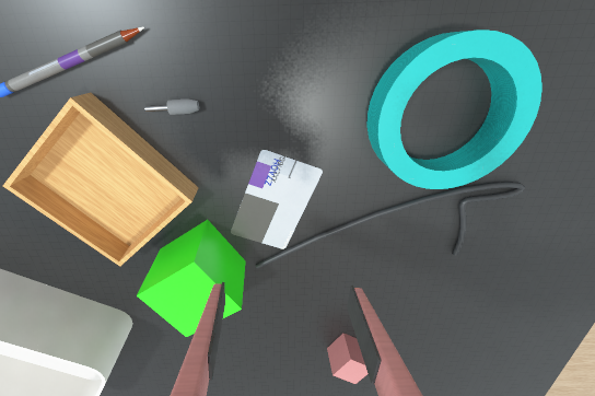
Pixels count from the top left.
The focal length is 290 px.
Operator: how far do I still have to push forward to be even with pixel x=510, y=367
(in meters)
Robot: 0.126
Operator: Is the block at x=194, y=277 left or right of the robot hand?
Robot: left
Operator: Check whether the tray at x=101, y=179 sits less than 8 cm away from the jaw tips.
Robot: no
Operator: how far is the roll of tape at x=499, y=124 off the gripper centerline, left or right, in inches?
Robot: 6.2 to the right
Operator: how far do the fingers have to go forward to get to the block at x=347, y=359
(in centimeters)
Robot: 9.3
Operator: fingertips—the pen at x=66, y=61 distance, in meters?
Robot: 0.206
